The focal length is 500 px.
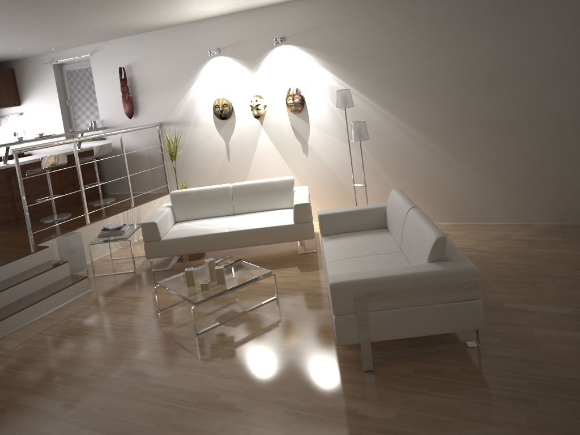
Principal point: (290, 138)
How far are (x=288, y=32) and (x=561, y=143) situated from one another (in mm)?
3278

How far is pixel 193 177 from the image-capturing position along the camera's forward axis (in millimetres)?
7126

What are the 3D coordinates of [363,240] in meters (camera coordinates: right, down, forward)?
(0.62, 0.87, 4.21)

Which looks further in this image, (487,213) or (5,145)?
(5,145)

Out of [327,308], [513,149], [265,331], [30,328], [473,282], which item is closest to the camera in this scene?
[473,282]

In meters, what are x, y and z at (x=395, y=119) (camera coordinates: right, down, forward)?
(1.22, -0.21, 5.73)

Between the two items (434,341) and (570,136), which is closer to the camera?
(434,341)

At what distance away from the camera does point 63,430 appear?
284 cm

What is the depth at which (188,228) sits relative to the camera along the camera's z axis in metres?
5.35

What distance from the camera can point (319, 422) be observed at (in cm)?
262

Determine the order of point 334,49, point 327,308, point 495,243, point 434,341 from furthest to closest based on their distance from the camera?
point 334,49 → point 495,243 → point 327,308 → point 434,341

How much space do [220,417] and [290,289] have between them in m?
1.69

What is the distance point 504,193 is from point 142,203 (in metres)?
4.58

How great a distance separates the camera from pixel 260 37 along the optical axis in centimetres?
632

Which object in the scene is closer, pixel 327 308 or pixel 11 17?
pixel 327 308

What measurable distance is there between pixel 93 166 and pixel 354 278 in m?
5.83

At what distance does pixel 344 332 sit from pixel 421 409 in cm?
58

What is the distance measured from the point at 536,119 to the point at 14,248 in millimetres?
5629

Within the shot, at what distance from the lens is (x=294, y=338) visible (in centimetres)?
352

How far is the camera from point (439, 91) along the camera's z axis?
5.47 meters

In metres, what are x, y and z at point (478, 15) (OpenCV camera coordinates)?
(1.97, -1.28, 5.18)

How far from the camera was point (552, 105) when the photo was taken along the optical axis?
16.4 feet

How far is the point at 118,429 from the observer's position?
9.14 ft
